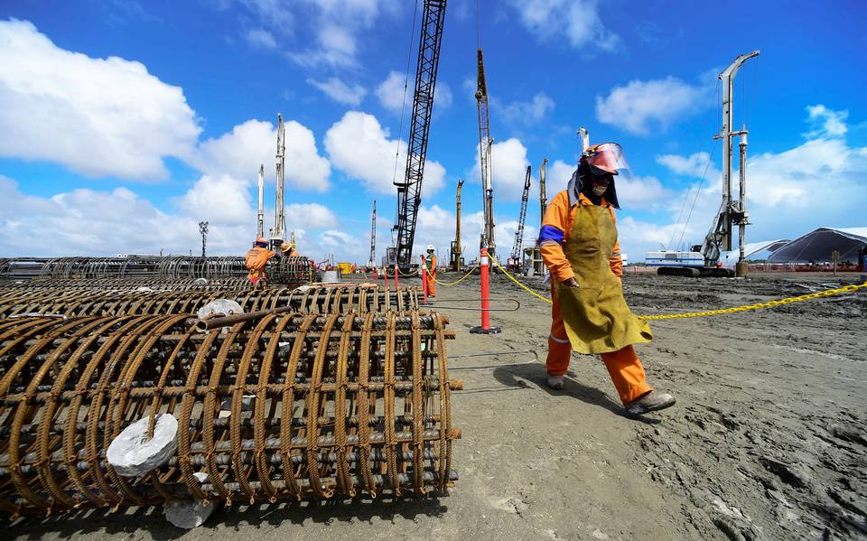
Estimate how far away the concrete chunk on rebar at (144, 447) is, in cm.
155.8
